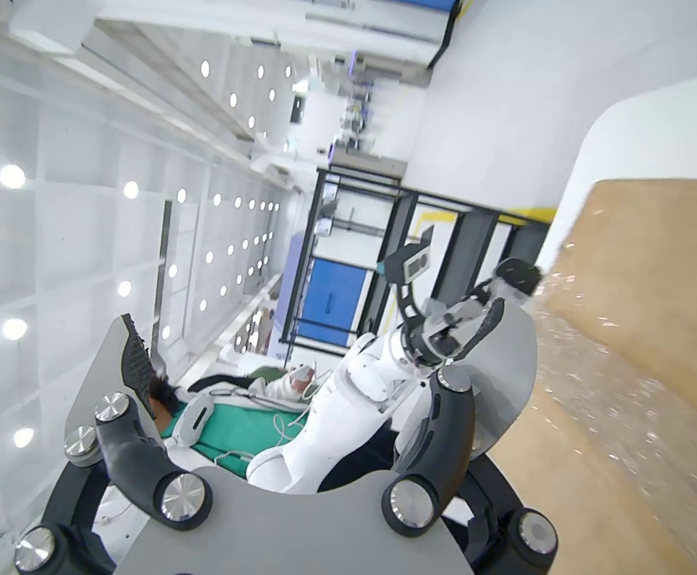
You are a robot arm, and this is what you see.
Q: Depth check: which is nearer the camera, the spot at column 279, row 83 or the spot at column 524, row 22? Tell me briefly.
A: The spot at column 524, row 22 is closest.
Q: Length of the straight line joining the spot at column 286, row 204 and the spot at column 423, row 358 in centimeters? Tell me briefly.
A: I get 656 cm.
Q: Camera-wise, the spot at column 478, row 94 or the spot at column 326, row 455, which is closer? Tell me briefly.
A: The spot at column 326, row 455 is closer.
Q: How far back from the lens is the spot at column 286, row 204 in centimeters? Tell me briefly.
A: The camera is 652 cm from the spot at column 286, row 204.
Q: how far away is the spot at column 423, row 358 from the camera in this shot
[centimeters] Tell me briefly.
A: Roughly 41 cm.
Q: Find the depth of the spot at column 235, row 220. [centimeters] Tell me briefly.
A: I'd say 620 cm.
